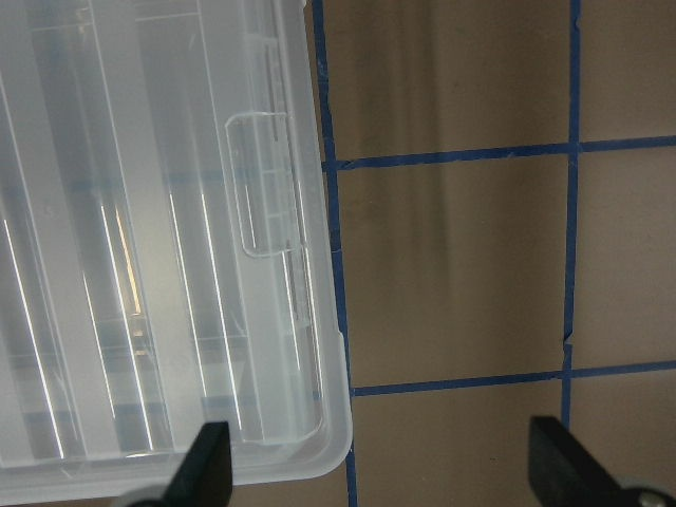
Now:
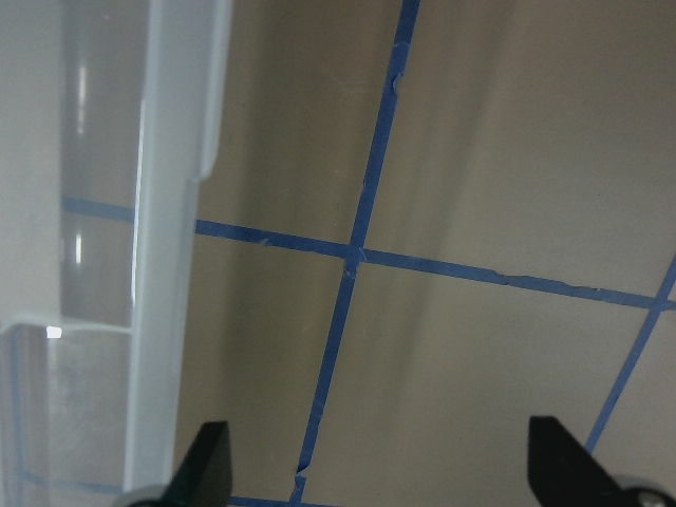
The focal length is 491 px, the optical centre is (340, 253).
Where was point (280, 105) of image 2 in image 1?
[506, 58]
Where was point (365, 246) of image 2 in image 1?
[581, 140]
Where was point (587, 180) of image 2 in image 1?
out of view
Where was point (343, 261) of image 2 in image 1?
[567, 155]
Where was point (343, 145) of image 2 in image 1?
[551, 73]
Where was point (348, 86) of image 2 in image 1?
[546, 33]
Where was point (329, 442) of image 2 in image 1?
[583, 307]
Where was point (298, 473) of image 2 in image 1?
[565, 342]
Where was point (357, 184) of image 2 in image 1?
[565, 97]
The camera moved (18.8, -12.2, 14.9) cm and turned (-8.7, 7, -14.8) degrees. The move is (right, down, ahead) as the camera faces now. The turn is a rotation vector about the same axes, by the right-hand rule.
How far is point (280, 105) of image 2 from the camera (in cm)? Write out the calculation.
Match in image 1: (506, 58)
Lens distortion: small
Without the rotation = (506, 58) rotated by (8.7, -7, 14.8) degrees = (505, 21)
Parallax in x = 505 - 280 = 225 px
Pixels from centre = 505 - 340 = 165 px
Depth = (focal length · move right - pixels from centre · move ahead) / parallax = (491 · 18.8 - 165 · 14.9) / 225 = (9230.8 - 2458.5) / 225 = 6772.3 / 225 = 30.1 cm
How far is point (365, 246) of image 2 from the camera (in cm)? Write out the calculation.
Match in image 1: (581, 140)
Lens distortion: small
Without the rotation = (581, 140) rotated by (8.7, -7, 14.8) degrees = (548, 125)
Parallax in x = 548 - 365 = 183 px
Pixels from centre = 548 - 340 = 208 px
Depth = (focal length · move right - pixels from centre · move ahead) / parallax = (491 · 18.8 - 208 · 14.9) / 183 = (9230.8 - 3099.2) / 183 = 6131.6 / 183 = 33.5 cm
